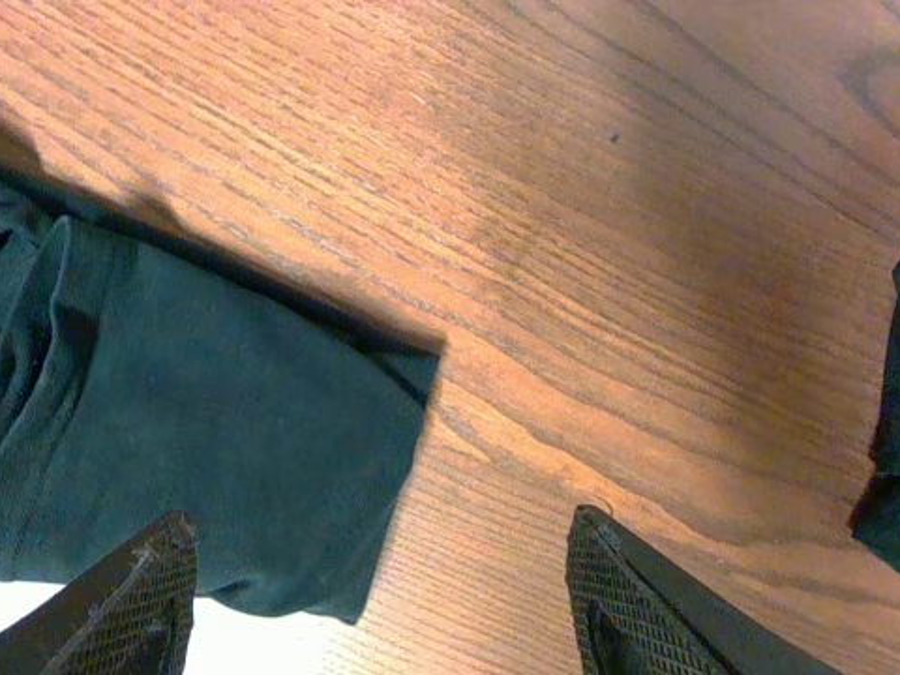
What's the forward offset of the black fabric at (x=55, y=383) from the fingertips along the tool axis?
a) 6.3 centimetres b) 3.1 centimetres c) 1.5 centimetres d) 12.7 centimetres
d)
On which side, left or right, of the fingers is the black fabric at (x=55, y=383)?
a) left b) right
a)
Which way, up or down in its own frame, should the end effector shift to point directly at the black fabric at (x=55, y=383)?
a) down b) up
a)
